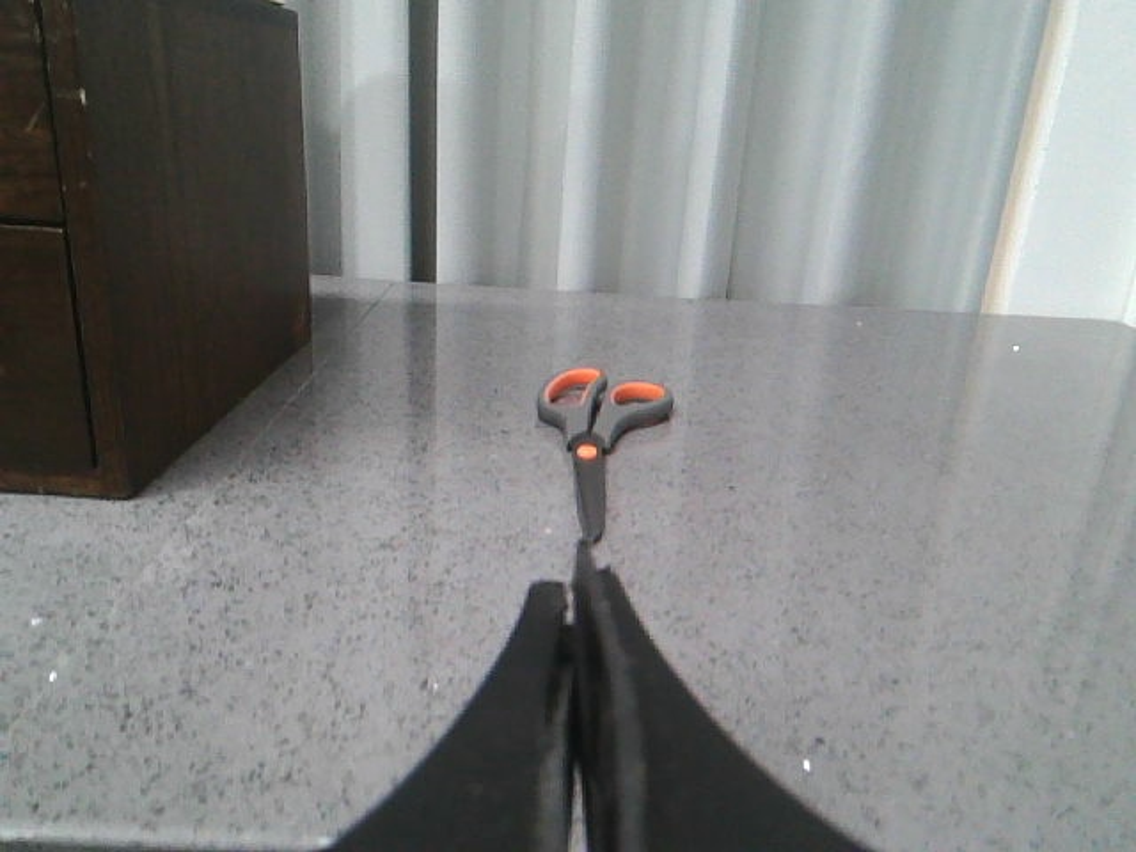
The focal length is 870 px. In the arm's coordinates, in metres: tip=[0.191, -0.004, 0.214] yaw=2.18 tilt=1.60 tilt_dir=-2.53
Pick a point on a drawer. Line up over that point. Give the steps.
Drawer: pixel (45, 425)
Where the gripper would land: below the image
Gap right in the image ~ -0.213 m
Gap up in the image ~ 0.234 m
Image right, in the arm's axes = (cos(yaw), sin(yaw)) = (cos(2.18), sin(2.18)) = (-0.572, 0.820)
Image up, in the arm's axes = (-sin(yaw), cos(yaw)) = (-0.820, -0.572)
Move = gap right * image right + gap up * image up = -0.213 * (-0.572, 0.820) + 0.234 * (-0.820, -0.572) = (-0.070, -0.309) m
Goal = tip + move = (0.191, -0.004) + (-0.070, -0.309) = (0.121, -0.313) m
Length of the move = sqrt((-0.070)**2 + (-0.309)**2) = 0.317 m
Lined up to begin with (within 0.02 m)? 0.317 >= 0.02, so no
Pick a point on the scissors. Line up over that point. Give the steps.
Scissors: pixel (593, 416)
Where the gripper would land: below the image
Gap right in the image ~ 0.014 m
Gap up in the image ~ 0.362 m
Image right, in the arm's axes = (cos(yaw), sin(yaw)) = (cos(2.18), sin(2.18)) = (-0.572, 0.820)
Image up, in the arm's axes = (-sin(yaw), cos(yaw)) = (-0.820, -0.572)
Move = gap right * image right + gap up * image up = 0.014 * (-0.572, 0.820) + 0.362 * (-0.820, -0.572) = (-0.305, -0.196) m
Goal = tip + move = (0.191, -0.004) + (-0.305, -0.196) = (-0.114, -0.200) m
Length of the move = sqrt((-0.305)**2 + (-0.196)**2) = 0.363 m
Lined up to begin with (within 0.02 m)? 0.363 >= 0.02, so no
